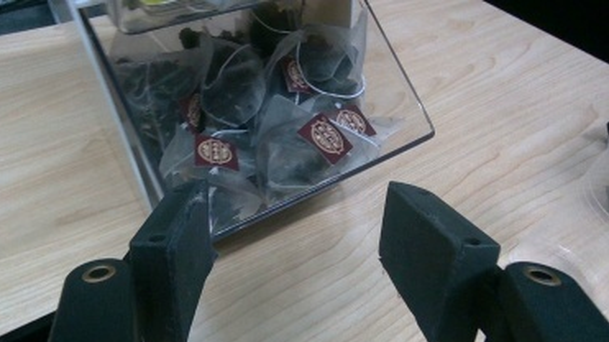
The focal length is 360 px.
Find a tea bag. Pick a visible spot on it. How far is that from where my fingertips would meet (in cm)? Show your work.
Where the fingertips would meet: at (296, 217), depth ~ 11.2 cm
Tea bag: at (233, 87), depth ~ 16.4 cm
Ahead = object depth - fingertip depth = 16.4 - 11.2 = 5.2 cm
Right of the fingertips ~ -2.4 cm
Down from the fingertips ~ -5.7 cm
Distance = sqrt(ahead**2 + right**2 + down**2) = sqrt(5.2**2 + (-2.4)**2 + (-5.7)**2) = 8.1 cm
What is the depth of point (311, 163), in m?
0.153
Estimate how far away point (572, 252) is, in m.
0.224
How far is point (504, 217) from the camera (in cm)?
23.8
